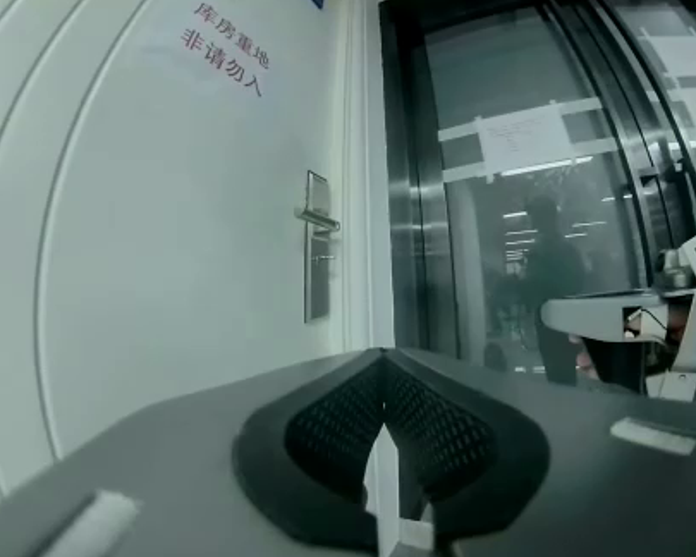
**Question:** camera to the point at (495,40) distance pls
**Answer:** 70.0 cm

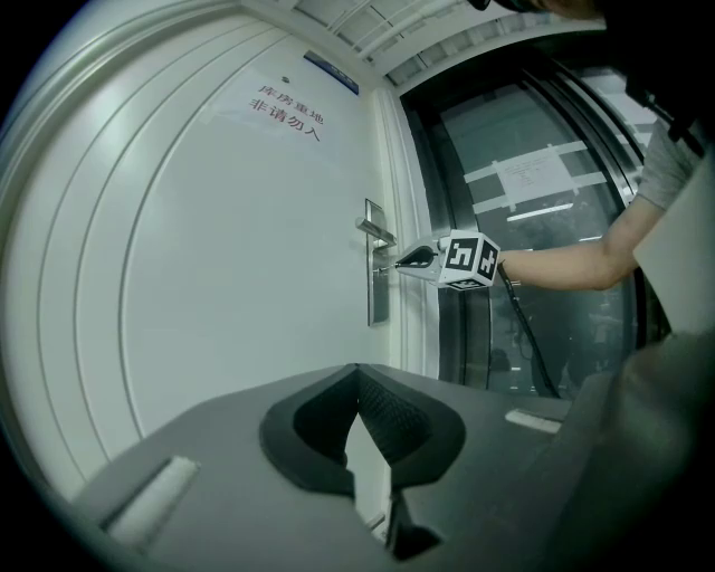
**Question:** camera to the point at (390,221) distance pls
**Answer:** 46.2 cm

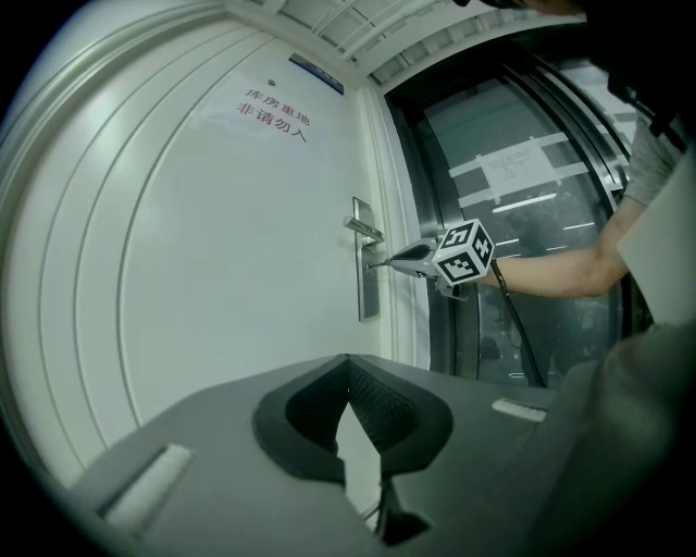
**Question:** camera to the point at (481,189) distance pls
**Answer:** 56.2 cm

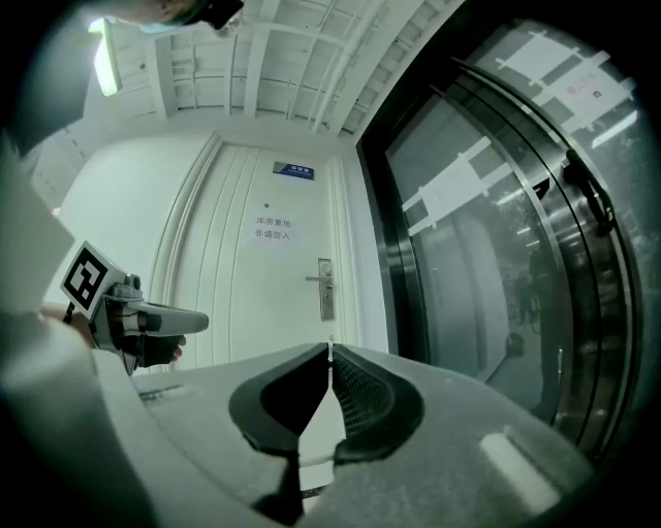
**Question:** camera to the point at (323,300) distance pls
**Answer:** 77.7 cm

